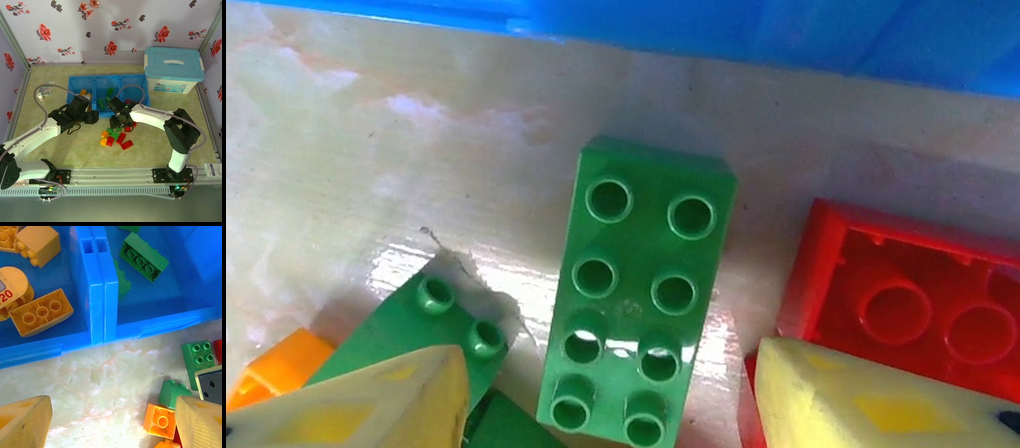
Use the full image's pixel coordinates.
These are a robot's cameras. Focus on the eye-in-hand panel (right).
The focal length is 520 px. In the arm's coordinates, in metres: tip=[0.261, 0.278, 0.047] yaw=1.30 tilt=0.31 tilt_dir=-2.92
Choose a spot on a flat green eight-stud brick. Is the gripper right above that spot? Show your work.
Flat green eight-stud brick: at (638, 289)
Where the gripper would land: (620, 329)
Gap right in the picture ≈ 0.004 m
Gap up in the picture ≈ 0.009 m
Picture right, in the arm's axes = (cos(yaw), sin(yaw)) = (cos(1.30), sin(1.30)) = (0.267, 0.964)
Picture up, in the arm's axes = (-sin(yaw), cos(yaw)) = (-0.964, 0.267)
Move = gap right × picture right + gap up × picture up = 0.004 × (0.267, 0.964) + 0.009 × (-0.964, 0.267) = (-0.008, 0.006) m
New position = tip + move = (0.261, 0.278) + (-0.008, 0.006) = (0.253, 0.284) m
Distance to move = √((-0.008)² + 0.006²) = 0.010 m
Lined up (within 0.02 m)? 0.010 < 0.02, so yes
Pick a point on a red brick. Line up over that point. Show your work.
Red brick: at (902, 296)
Where the gripper would land: (620, 329)
Gap right in the picture ≈ 0.055 m
Gap up in the picture ≈ 0.008 m
Picture right, in the arm's axes = (cos(yaw), sin(yaw)) = (cos(1.30), sin(1.30)) = (0.267, 0.964)
Picture up, in the arm's axes = (-sin(yaw), cos(yaw)) = (-0.964, 0.267)
Move = gap right × picture right + gap up × picture up = 0.055 × (0.267, 0.964) + 0.008 × (-0.964, 0.267) = (0.007, 0.055) m
New position = tip + move = (0.261, 0.278) + (0.007, 0.055) = (0.268, 0.333) m
Distance to move = √(0.007² + 0.055²) = 0.055 m
Lined up to begin with (within 0.02 m)? 0.055 ≥ 0.02, so no
